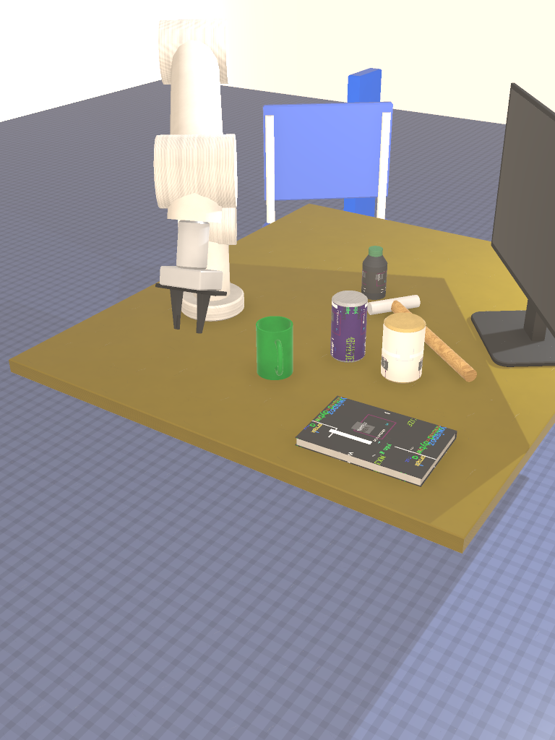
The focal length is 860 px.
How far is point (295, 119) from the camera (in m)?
2.76
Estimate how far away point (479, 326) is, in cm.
171.3
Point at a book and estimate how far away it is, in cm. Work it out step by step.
Pixel: (377, 440)
Edge pixels: (314, 417), (440, 459)
Apparent size = √((440 - 314)² + (459 - 417)²) = 133 px
Real size ≈ 21.9 cm
Distance from the camera = focal length · real size / apparent size = 860 · 21.9 / 133 = 141.6 cm
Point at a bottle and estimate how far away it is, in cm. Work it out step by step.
Pixel: (374, 274)
Edge pixels: (373, 299), (375, 246)
Apparent size = √((375 - 373)² + (299 - 246)²) = 53 px
Real size ≈ 11.5 cm
Distance from the camera = focal length · real size / apparent size = 860 · 11.5 / 53 = 186.6 cm
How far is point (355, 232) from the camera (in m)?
2.20
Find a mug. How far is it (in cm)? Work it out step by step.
Pixel: (274, 347)
Edge pixels: (274, 316), (274, 379)
Apparent size = 379 - 316 = 63 px
Real size ≈ 11.7 cm
Distance from the camera = focal length · real size / apparent size = 860 · 11.7 / 63 = 159.7 cm
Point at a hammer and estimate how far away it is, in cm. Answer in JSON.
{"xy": [430, 335], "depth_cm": 164.8}
